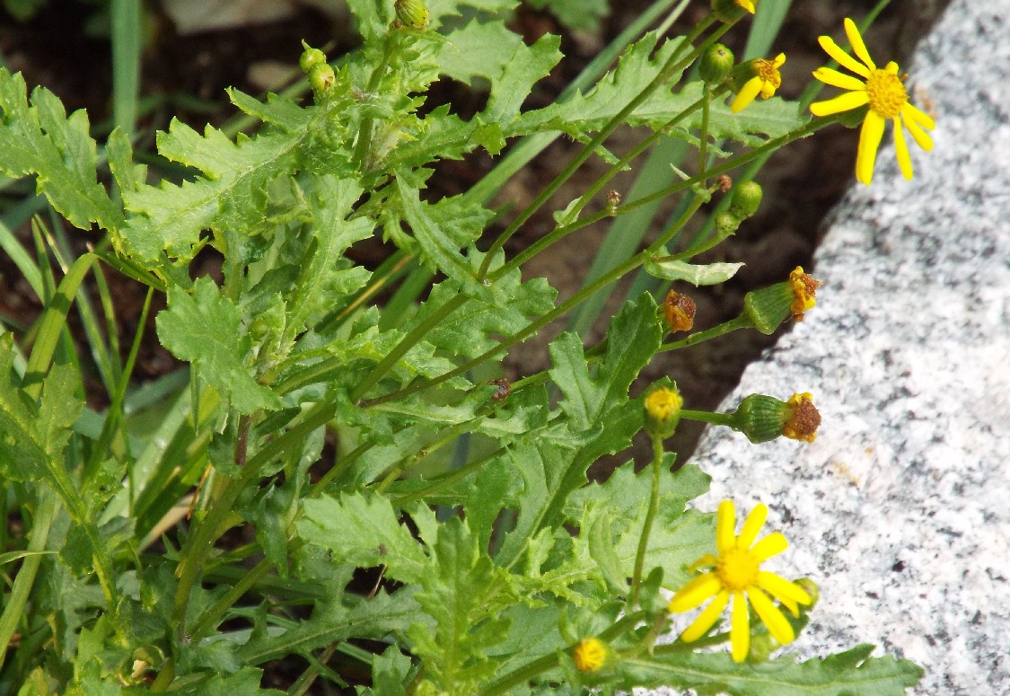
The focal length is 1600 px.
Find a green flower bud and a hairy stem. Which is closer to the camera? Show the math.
Green flower bud: pixel (777, 418), depth ≈ 23.3 cm
Hairy stem: pixel (648, 520), depth ≈ 20.3 cm
Compare the depths: 20.3 < 23.3
Answer: hairy stem
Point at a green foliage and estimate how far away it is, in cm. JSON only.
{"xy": [780, 674], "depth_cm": 22.2}
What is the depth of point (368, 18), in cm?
25.4
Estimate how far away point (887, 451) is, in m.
0.295
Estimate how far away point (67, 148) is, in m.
0.254
